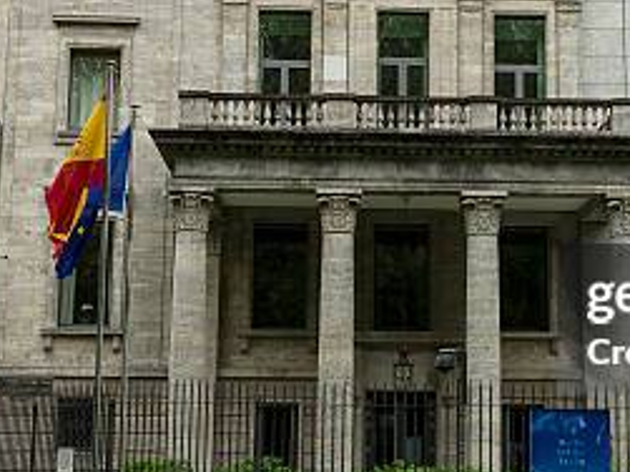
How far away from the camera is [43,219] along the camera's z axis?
34.0 meters

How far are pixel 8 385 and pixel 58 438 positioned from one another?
2190mm

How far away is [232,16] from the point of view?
34101mm

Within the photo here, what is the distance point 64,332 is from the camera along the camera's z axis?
33.4m

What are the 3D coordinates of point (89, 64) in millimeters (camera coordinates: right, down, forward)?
(-5592, -4279, 34940)

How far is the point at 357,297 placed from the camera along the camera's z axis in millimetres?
33142

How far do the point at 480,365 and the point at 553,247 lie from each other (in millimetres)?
4952

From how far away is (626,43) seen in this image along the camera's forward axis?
111 feet

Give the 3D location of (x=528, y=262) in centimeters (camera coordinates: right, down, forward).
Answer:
(513, 64, 3335)

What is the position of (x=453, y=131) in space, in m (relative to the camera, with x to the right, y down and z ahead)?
(2.96, -2.23, 29.78)

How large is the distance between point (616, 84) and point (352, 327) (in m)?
9.39

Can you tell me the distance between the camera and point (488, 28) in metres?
33.9

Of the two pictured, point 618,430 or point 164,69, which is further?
point 164,69

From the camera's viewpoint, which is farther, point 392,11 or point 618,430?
point 392,11

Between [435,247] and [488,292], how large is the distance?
3.73m

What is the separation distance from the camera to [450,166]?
30.0 meters

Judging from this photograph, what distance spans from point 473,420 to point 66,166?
1053 cm

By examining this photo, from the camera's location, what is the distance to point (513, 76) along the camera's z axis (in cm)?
3393

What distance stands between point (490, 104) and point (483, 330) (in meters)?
4.91

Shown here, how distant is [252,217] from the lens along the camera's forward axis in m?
33.3
